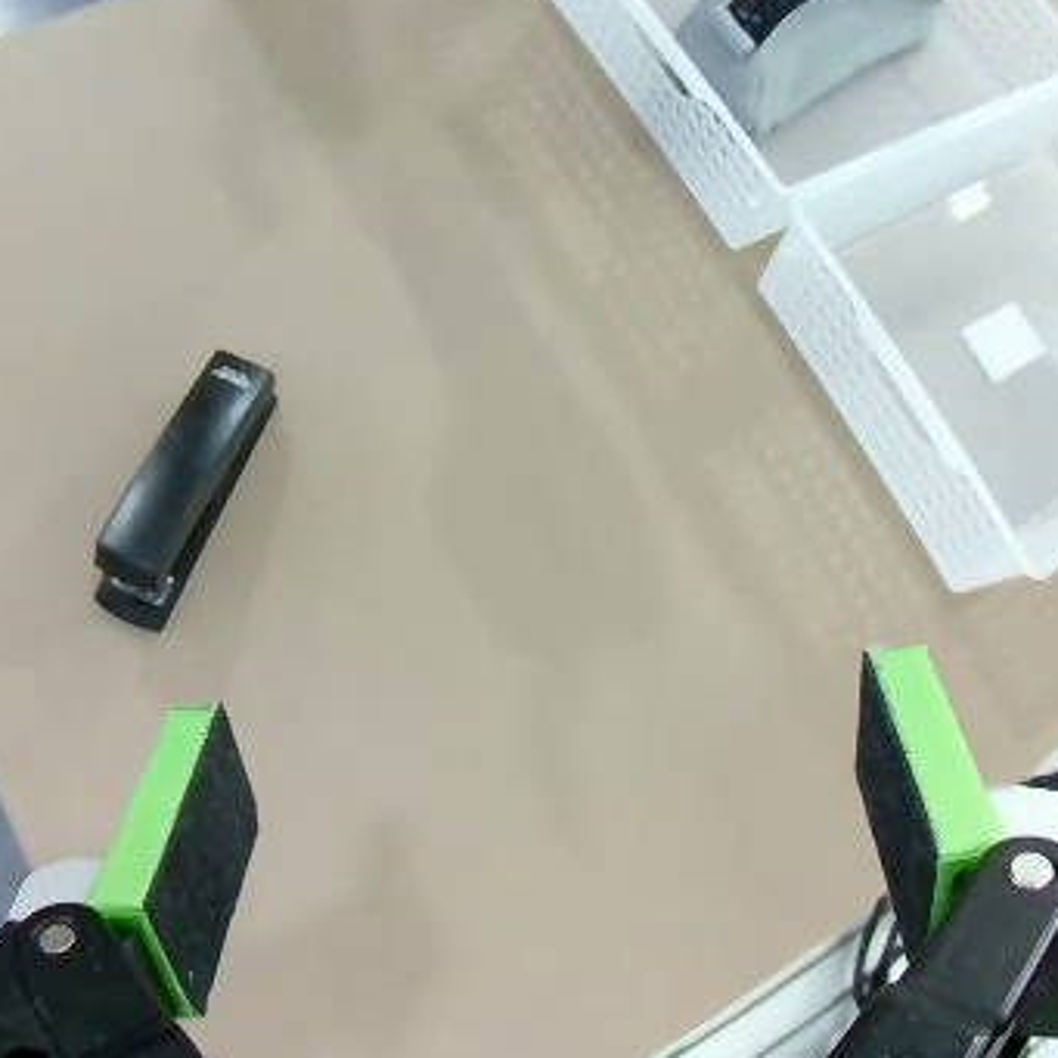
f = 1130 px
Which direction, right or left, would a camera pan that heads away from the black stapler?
right
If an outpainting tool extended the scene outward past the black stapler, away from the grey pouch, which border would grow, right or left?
left
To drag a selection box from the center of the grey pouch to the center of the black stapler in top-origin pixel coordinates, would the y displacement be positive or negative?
positive
